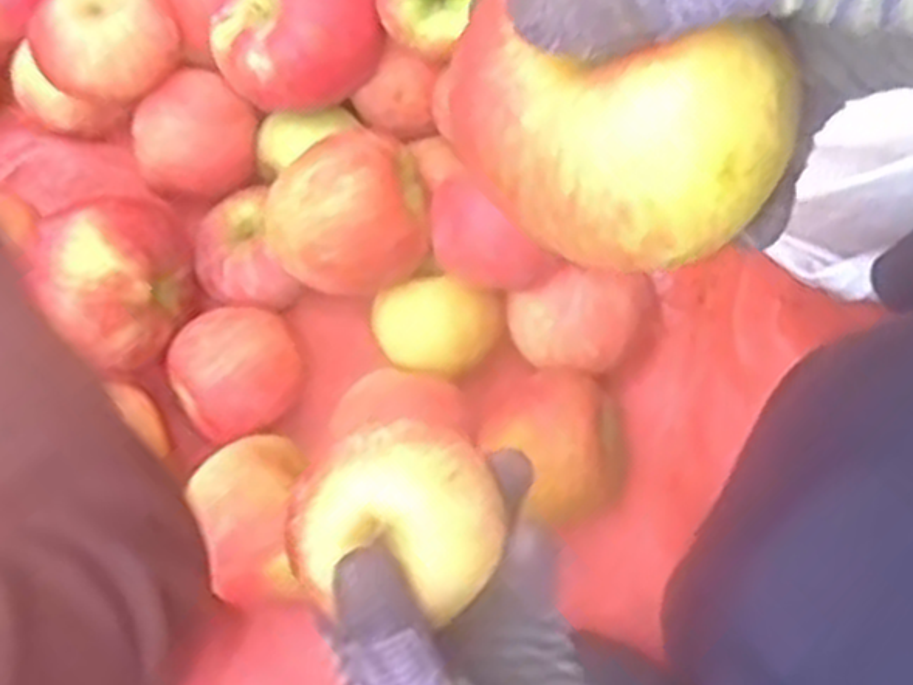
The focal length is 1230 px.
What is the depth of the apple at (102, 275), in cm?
62.0
